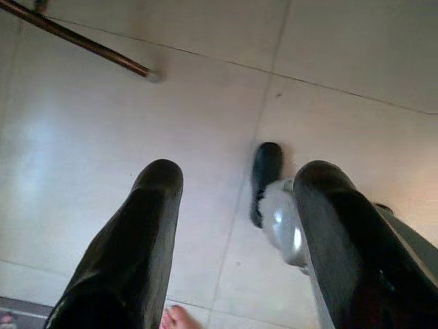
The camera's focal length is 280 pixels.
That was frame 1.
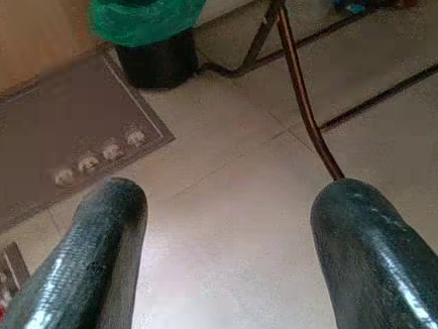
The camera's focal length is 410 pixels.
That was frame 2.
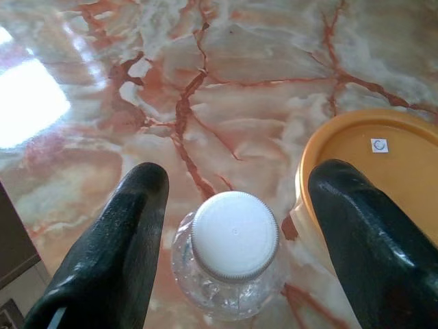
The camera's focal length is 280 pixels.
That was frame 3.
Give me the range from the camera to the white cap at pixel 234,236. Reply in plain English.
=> The white cap at pixel 234,236 sits about 3.5 in away.
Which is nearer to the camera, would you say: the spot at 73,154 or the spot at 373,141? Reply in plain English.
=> The spot at 373,141, I think.
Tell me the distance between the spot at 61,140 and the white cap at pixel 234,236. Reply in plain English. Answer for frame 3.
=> Around 9.6 in, point to point.
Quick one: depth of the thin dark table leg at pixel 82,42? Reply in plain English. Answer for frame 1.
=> I'd estimate 18.9 in.
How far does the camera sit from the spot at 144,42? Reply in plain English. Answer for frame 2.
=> I'd estimate 39.9 in.
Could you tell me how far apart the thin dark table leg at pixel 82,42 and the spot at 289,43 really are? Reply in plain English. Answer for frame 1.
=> They're about 16.3 in apart.
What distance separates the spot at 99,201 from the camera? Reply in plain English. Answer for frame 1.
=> That's 25.8 in.
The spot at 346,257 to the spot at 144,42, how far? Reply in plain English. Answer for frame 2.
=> Around 39.7 in.
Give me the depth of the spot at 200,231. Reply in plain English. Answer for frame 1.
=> Approximately 25.7 in.
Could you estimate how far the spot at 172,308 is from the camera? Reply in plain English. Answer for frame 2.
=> 30.8 in.
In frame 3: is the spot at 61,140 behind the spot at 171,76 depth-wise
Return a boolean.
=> false
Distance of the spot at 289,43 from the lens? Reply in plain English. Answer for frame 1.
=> I'd say 24.2 in.
